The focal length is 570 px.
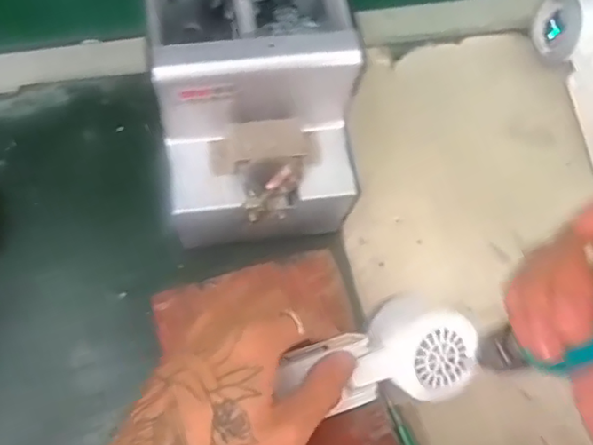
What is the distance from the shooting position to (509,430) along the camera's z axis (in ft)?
1.29

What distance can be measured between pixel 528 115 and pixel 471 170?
75mm

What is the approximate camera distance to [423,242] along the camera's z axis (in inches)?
17.80

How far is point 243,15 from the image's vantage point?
0.35 metres

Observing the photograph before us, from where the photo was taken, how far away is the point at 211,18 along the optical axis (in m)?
0.41

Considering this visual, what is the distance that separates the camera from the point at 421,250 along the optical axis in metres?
0.45

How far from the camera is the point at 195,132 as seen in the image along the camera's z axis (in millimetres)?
368

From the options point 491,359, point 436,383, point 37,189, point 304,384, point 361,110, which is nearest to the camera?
point 491,359

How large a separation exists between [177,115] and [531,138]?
1.008ft

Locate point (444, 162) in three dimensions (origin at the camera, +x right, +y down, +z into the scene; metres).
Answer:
(0.122, -0.049, 0.485)

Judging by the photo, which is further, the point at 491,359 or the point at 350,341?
the point at 350,341

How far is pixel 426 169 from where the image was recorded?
1.573 ft

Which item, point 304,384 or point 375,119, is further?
point 375,119

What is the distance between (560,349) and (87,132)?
38.1cm

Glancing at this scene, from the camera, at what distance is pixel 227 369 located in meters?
0.28

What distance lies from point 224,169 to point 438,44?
25.3cm

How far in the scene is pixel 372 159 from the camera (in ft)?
1.54

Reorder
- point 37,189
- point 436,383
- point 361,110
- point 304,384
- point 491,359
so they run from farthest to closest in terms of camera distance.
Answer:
point 361,110 → point 37,189 → point 436,383 → point 304,384 → point 491,359

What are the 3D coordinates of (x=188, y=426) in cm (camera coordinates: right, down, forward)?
(-5.3, 9.9, 27.0)

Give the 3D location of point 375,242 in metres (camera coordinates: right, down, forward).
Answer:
(0.061, 0.015, 0.447)

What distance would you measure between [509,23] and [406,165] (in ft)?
0.57

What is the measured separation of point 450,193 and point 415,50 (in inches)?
5.20
